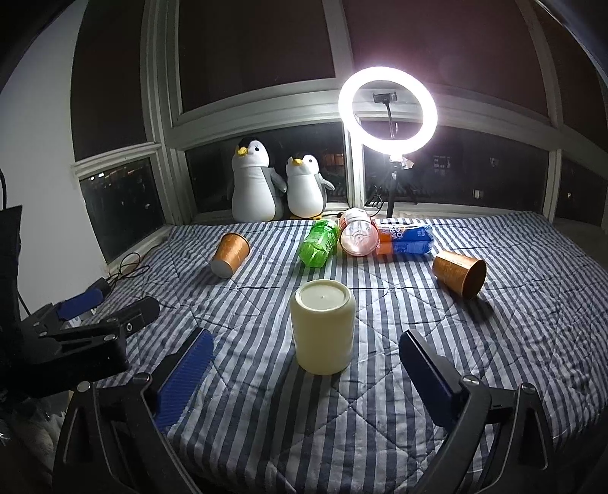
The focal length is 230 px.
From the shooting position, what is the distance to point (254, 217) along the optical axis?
2.466 feet

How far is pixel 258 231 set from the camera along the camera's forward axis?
700 millimetres

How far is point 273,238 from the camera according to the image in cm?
63.3

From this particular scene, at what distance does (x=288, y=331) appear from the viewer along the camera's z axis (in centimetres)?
34.0

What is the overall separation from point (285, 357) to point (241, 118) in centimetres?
75.9

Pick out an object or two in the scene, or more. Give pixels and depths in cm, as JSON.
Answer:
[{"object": "cream cup", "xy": [323, 327], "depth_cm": 23.3}, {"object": "striped quilt", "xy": [493, 341], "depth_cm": 24.9}]

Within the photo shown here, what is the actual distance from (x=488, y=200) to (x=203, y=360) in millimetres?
1023

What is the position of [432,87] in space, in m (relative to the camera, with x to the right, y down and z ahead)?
(0.418, -0.579, 0.522)

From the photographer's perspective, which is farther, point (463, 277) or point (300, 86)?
point (300, 86)

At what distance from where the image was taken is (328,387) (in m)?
0.250

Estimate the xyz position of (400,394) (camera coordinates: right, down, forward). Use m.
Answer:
(0.111, 0.152, 0.226)

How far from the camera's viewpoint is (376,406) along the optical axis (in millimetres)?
219

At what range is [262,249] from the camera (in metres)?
0.588

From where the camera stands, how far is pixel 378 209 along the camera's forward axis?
2.520ft

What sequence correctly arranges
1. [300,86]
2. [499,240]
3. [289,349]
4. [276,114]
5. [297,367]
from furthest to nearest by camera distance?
[276,114]
[300,86]
[499,240]
[289,349]
[297,367]

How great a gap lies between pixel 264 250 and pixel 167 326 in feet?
1.005

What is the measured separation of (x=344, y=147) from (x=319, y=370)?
27.44 inches

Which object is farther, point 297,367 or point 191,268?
point 191,268
